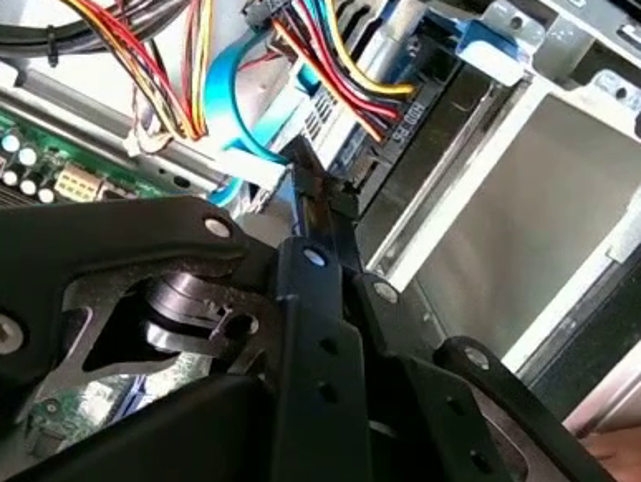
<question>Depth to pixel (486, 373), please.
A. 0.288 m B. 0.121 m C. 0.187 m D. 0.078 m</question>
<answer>B</answer>
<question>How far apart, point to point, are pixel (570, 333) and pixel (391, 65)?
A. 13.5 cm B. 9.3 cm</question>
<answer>B</answer>
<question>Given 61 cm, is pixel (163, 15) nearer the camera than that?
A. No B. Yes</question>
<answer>B</answer>
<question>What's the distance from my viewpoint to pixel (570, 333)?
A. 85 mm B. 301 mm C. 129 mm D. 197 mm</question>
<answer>D</answer>
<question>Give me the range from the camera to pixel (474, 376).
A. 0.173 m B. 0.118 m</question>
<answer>B</answer>
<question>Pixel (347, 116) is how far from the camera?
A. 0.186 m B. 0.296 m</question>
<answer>A</answer>
